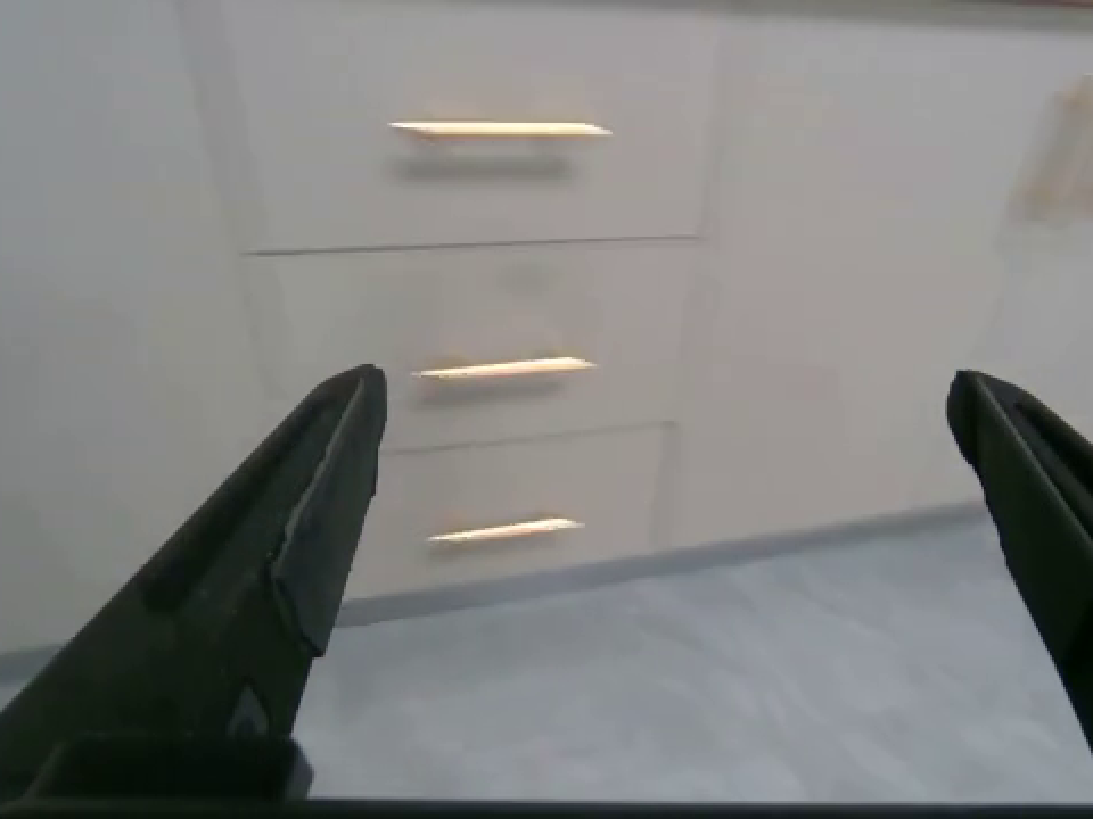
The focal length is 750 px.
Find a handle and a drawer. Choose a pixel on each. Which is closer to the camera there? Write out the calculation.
Handle: at (547, 524), depth ≈ 91.4 cm
Drawer: at (331, 69), depth ≈ 54.0 cm
Compare the depths: 54.0 < 91.4
Closer: drawer
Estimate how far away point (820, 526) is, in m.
1.12
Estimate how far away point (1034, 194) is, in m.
0.81
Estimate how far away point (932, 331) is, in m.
0.91
